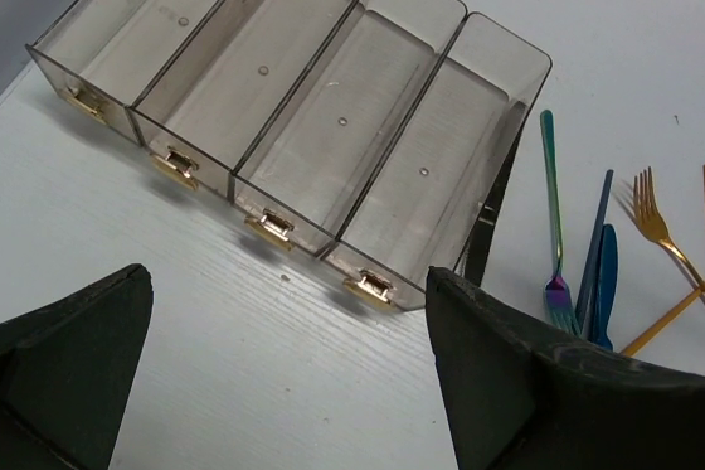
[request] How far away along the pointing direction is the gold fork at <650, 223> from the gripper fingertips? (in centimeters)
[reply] 19.2
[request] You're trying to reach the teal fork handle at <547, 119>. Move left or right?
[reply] right
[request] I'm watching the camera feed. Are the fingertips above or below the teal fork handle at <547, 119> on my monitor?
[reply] below
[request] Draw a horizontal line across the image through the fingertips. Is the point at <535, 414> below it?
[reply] yes
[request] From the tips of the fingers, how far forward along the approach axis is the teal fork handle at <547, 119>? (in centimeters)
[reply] 27.4
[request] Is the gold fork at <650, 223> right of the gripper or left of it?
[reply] right
